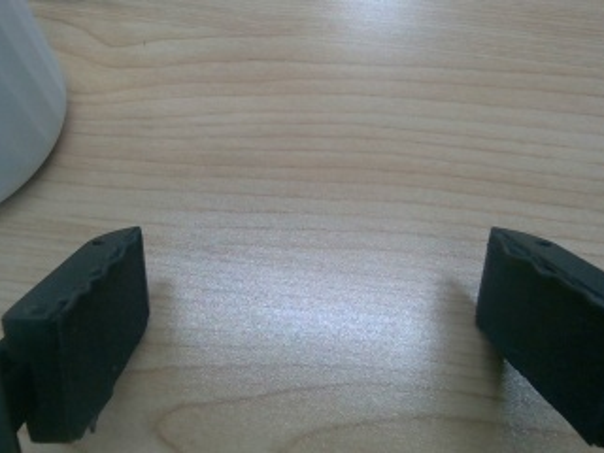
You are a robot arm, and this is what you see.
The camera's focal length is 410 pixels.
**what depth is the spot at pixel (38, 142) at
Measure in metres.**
0.115 m

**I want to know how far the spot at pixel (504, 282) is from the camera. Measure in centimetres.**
8.4 cm

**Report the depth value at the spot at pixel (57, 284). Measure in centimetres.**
6.5 cm

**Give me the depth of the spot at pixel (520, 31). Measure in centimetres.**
16.4 cm

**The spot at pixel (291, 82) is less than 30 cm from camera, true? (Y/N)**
Y

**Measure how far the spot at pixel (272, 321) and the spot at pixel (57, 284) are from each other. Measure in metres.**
0.055 m

